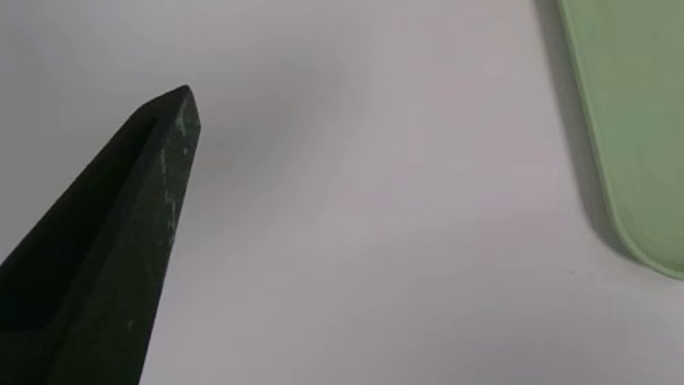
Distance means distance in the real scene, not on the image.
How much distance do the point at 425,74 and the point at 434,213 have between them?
2.20 inches

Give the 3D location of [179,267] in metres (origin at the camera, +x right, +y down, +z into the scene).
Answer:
(-0.064, 0.029, 0.292)

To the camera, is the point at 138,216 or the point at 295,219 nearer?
the point at 138,216

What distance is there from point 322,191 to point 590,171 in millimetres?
108

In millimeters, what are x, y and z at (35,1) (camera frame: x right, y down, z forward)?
(-124, -78, 293)

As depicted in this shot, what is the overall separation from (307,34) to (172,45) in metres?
0.055

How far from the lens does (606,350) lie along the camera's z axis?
278 millimetres

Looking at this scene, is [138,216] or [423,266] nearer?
[138,216]

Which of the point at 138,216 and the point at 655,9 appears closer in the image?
the point at 138,216

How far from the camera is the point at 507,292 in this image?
11.04 inches

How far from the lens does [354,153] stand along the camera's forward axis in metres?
0.284

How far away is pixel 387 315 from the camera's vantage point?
0.936ft

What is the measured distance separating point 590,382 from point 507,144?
100mm

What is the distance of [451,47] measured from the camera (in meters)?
0.279

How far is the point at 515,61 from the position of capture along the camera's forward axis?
0.277 metres

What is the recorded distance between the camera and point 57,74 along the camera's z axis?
0.294 metres

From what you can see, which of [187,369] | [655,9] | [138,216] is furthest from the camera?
[187,369]

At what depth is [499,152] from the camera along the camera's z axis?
0.279 metres

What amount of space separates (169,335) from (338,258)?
74 millimetres

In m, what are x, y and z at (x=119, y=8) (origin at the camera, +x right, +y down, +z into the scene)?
(-0.090, -0.075, 0.291)

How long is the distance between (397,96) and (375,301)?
82 mm

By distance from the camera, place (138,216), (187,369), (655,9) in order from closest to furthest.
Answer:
(138,216), (655,9), (187,369)

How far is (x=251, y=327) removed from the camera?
0.290m
